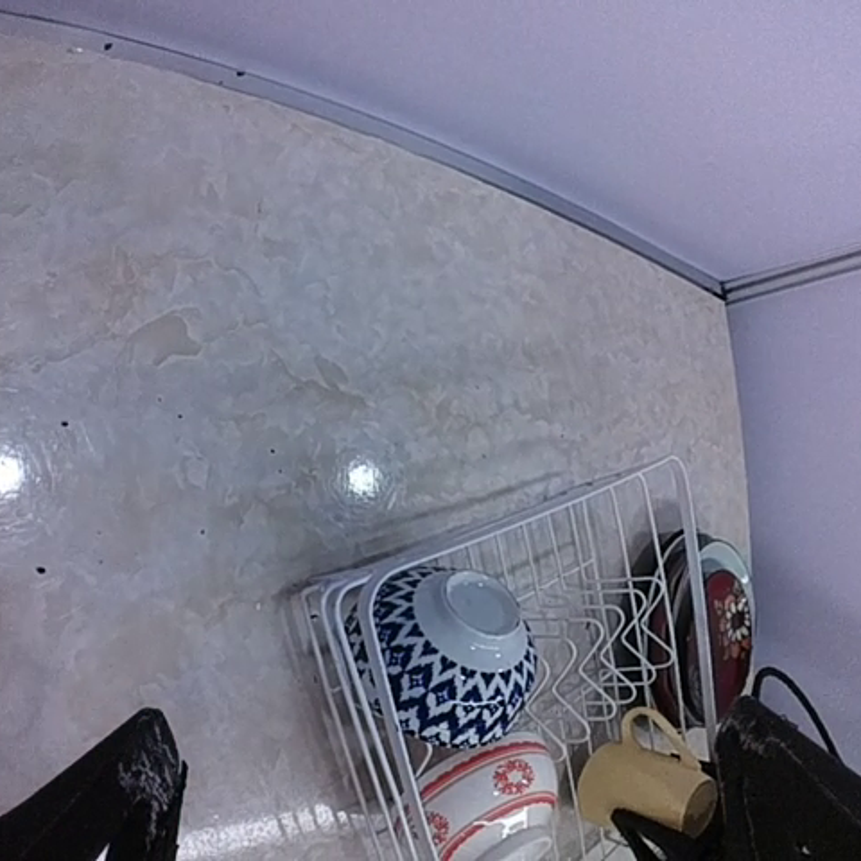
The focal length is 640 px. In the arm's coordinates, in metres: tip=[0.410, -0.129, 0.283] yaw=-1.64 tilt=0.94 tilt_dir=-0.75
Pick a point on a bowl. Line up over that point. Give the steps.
Bowl: pixel (454, 637)
Going straight down, the gripper lands at: (110, 618)
Error right in the picture ≈ 0.147 m
Error up in the picture ≈ -0.005 m
Picture right, in the arm's axes = (cos(yaw), sin(yaw)) = (cos(-1.64), sin(-1.64)) = (-0.069, -0.998)
Picture up, in the arm's axes = (-sin(yaw), cos(yaw)) = (0.998, -0.069)
Move = error right × picture right + error up × picture up = 0.147 × (-0.069, -0.998) + (-0.005) × (0.998, -0.069) = (-0.015, -0.146) m
Goal = tip + move = (0.410, -0.129) + (-0.015, -0.146) = (0.395, -0.275) m
Length of the move = √((-0.015)² + (-0.146)²) = 0.147 m
Already lined up (within 0.02 m)? 0.147 ≥ 0.02, so no
